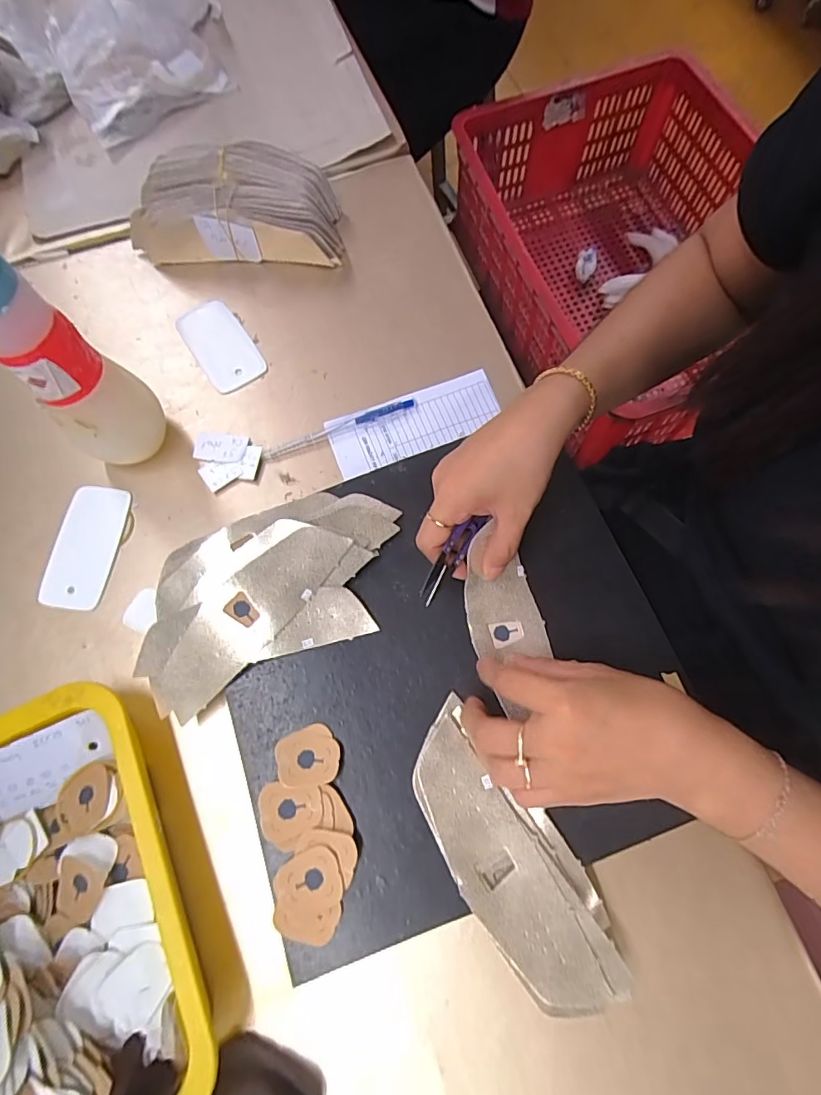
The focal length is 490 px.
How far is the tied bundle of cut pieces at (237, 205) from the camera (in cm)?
47.4
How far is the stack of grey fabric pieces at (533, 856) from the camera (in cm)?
30.2
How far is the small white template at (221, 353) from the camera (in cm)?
45.8
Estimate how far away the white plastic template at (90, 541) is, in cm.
40.3
